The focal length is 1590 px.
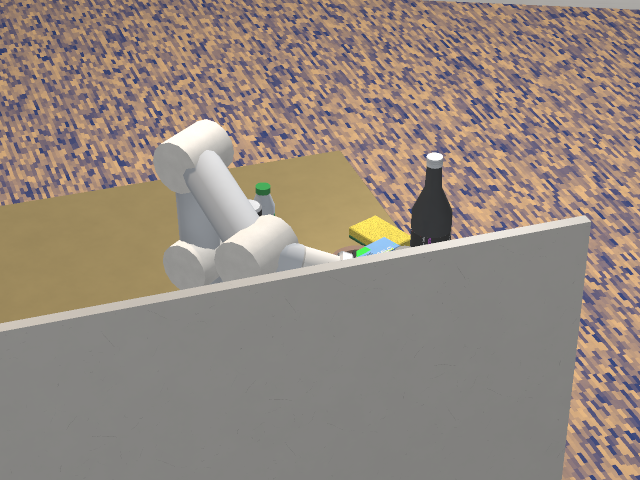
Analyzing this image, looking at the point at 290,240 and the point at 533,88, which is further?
the point at 533,88

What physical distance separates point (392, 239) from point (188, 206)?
1.718 ft

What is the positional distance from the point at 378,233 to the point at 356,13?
2.863m

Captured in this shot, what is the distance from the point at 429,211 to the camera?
2.924 meters

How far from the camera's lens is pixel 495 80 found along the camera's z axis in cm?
546.8

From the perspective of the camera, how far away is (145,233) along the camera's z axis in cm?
323.7

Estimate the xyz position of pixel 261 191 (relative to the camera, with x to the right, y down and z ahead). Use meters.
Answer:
(-0.114, -0.094, 3.104)

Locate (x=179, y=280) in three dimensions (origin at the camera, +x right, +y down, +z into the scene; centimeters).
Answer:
(-25.5, 7.3, 289.3)

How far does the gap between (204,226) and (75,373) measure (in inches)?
24.46

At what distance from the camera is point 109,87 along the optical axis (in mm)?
5399

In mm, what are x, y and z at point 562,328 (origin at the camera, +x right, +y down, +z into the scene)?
(387, 141, 2547)

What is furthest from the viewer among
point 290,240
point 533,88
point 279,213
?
point 533,88

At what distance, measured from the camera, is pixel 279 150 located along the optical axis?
5.034 metres

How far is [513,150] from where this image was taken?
504.6 centimetres

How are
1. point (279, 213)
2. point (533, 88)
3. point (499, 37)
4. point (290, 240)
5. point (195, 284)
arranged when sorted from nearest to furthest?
point (290, 240) < point (195, 284) < point (279, 213) < point (533, 88) < point (499, 37)

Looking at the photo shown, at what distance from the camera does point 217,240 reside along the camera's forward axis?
287.2cm

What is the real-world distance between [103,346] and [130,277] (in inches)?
33.10

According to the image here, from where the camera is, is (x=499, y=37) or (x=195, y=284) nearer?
(x=195, y=284)

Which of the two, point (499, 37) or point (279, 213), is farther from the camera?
point (499, 37)

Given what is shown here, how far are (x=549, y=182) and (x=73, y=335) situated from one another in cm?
285.5

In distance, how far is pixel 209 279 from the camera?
2.867 m

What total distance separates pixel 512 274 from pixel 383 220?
2.648 ft

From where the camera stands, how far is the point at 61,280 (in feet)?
10.131
